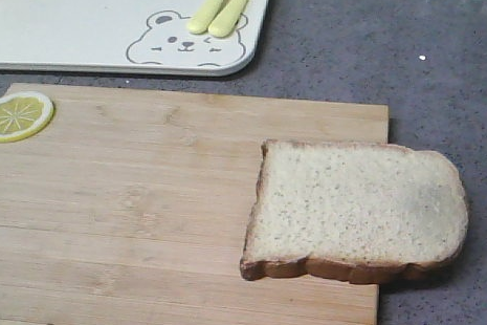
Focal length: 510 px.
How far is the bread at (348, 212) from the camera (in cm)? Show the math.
True span ≈ 13.6 cm
Endpoints: (252, 209), (467, 217)
Span in pixels = √((467 - 252)² + (217 - 209)²) = 215 px
Depth = focal length · true span / span in pixels = 510 · 13.6 / 215 = 32.3 cm
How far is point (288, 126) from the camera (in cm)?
40.7
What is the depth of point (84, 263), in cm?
33.7
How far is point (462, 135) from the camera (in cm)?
41.5
